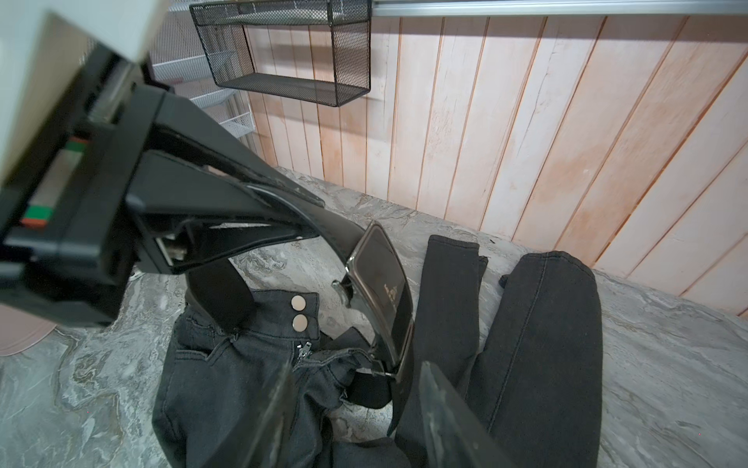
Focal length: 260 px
### Say the depth of the trousers seen at [227, 364]. In centimeters, please. A rough figure will do.
30 cm

### Say the depth of the legs seen at [538, 344]. In centimeters, please. A rough figure will do.
36 cm

### How much lateral travel brings the tool tip in line with the trousers seen at [227, 364]? In centimeters, please. A rough figure will do.
15 cm left

### Determine if the legs seen at [538, 344] is positioned left of the end effector.
no

